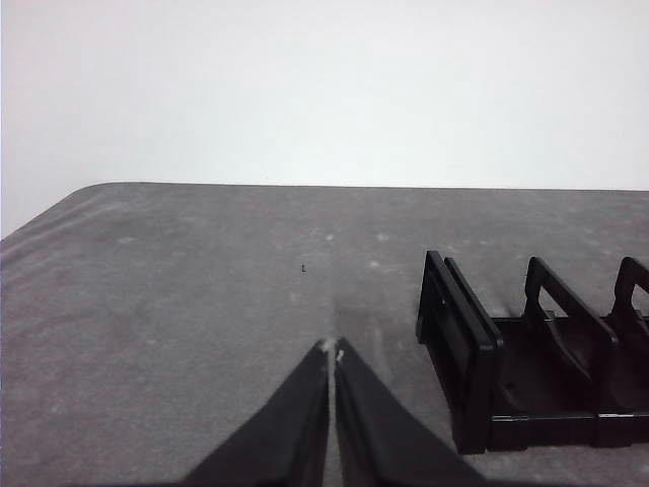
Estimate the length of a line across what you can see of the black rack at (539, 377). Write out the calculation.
Real size ≈ 13.4 cm
Opposite edges: (532, 258), (532, 444)
Size in the image = 444 - 258 = 186 px
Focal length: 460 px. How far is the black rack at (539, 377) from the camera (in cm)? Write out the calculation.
Depth = focal length * real size / size in the image = 460 * 13.4 / 186 = 33.1 cm
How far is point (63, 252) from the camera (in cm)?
50.7
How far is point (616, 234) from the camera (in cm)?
58.2
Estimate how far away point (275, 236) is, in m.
0.556
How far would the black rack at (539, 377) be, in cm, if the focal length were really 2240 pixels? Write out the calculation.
Depth = focal length * real size / size in the image = 2240 * 13.4 / 186 = 161.4 cm
